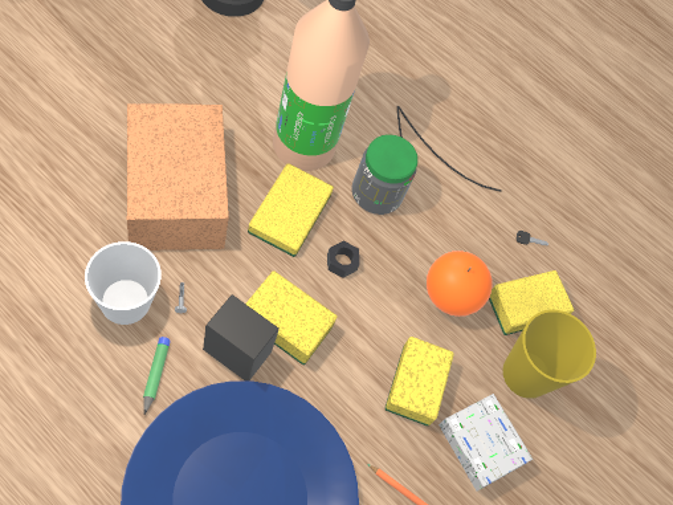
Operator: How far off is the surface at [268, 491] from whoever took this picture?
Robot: roughly 102.3cm
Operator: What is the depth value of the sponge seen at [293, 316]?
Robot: roughly 108.0cm
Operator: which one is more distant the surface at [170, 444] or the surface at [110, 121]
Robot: the surface at [110, 121]
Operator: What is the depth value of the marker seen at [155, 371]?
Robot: roughly 104.9cm
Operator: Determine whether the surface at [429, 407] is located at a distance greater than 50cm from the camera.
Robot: yes
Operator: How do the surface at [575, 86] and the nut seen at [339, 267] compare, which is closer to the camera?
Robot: the nut seen at [339, 267]
